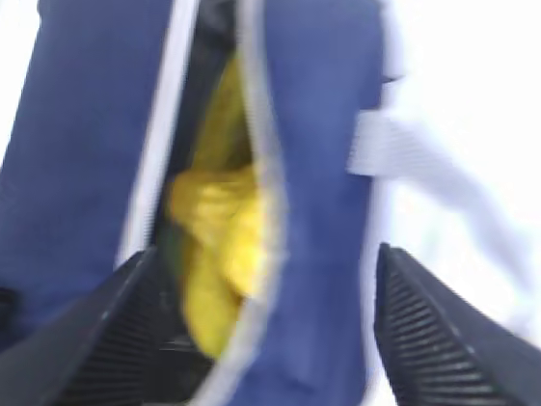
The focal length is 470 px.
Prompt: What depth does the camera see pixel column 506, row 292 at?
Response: About 11.1 in

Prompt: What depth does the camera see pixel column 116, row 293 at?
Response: About 3.7 in

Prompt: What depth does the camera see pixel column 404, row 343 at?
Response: About 4.0 in

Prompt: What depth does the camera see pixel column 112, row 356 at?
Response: About 3.5 in

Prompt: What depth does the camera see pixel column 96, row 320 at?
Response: About 3.4 in

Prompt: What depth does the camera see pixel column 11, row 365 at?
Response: About 2.8 in

